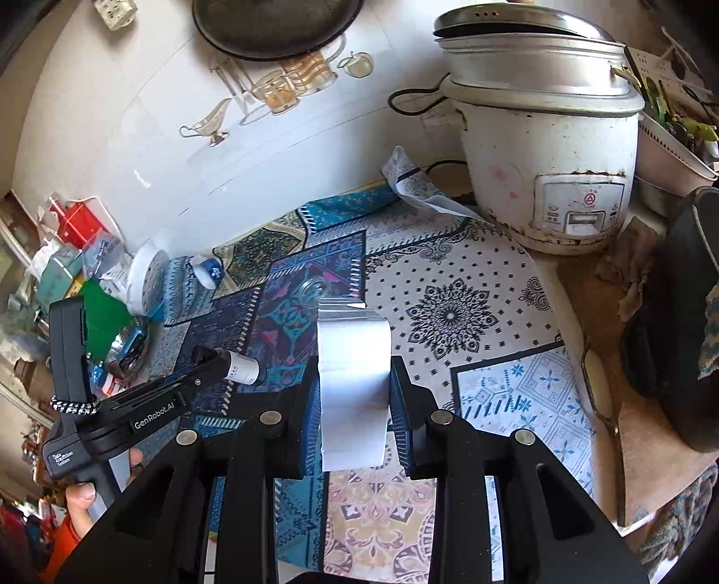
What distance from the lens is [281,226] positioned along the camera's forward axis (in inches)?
20.96

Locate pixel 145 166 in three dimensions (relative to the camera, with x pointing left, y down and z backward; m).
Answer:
(0.447, -0.283, -0.428)

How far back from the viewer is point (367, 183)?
46.9cm

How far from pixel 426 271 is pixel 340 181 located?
0.240 meters

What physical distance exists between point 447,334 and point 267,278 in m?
0.348

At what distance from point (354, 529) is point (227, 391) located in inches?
10.70

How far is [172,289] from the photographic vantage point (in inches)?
22.75

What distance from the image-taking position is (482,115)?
0.198 m

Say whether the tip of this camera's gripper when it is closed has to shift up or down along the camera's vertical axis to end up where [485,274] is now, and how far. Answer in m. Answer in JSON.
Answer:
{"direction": "up", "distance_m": 0.064}

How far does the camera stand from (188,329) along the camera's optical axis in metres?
0.530

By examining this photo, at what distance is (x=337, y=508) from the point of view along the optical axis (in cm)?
21.4

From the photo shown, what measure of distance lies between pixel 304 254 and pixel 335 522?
1.389 ft

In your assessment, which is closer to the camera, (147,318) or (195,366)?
(195,366)

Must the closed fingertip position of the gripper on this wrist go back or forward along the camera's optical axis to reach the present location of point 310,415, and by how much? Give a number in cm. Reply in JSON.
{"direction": "back", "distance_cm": 4.8}

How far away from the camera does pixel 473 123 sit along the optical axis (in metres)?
0.218

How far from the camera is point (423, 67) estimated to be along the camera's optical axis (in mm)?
298

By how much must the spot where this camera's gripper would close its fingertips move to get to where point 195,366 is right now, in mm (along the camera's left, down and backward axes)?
(127, 20, -64)

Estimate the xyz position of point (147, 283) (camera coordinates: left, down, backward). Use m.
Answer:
(0.485, -0.031, -0.527)

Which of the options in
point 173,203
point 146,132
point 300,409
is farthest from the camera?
point 173,203

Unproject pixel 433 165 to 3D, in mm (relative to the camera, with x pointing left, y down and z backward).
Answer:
(-139, -223, -420)

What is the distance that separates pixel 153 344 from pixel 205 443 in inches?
27.37

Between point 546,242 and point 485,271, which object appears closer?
point 546,242

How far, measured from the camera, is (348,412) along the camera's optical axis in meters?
0.115

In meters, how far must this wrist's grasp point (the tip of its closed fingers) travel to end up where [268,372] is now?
0.267

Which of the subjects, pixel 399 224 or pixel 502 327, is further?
pixel 399 224

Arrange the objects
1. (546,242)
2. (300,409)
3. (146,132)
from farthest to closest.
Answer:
(146,132) → (546,242) → (300,409)

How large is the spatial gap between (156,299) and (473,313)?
2.304ft
